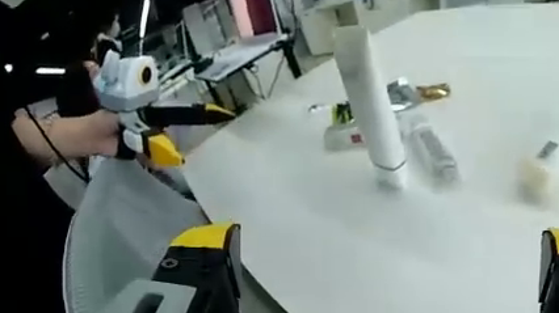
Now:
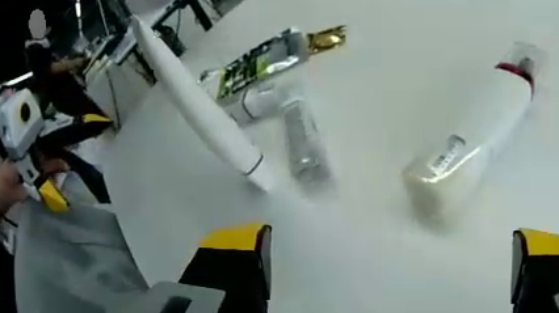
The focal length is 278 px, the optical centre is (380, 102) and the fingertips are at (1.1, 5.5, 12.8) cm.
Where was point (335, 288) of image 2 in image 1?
[466, 247]
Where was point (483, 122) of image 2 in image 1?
out of view
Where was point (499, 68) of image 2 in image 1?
out of view
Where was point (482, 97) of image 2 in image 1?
out of view
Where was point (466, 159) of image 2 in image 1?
out of view
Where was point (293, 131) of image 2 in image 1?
[431, 142]
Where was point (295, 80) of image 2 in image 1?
[418, 114]
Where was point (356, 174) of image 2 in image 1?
[476, 175]
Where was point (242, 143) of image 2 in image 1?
[397, 141]
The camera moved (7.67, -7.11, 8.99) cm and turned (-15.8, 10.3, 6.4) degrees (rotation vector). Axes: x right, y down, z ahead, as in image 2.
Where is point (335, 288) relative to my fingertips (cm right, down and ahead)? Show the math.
In image 1: (466, 247)
Lens distortion: too large to triangulate
Estimated depth ≈ 16.0 cm
Right of the camera ≈ -3.1 cm
Down from the camera ≈ 13.0 cm
From the fingertips = (right, down, depth) - fingertips = (-3.1, 13.0, 16.0) - (1.1, 5.5, 12.8) = (-4.2, 7.5, 3.2) cm
Is that point where the fingertips would close? no
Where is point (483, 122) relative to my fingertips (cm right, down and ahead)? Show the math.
In image 1: out of view, so can't triangulate
Estimated depth ≈ 18.1 cm
Right of the camera ≈ 7.1 cm
Down from the camera ≈ 1.4 cm
From the fingertips = (right, down, depth) - fingertips = (7.1, 1.4, 18.1) - (1.1, 5.5, 12.8) = (6.0, -4.1, 5.3) cm
Is that point where the fingertips would close? no
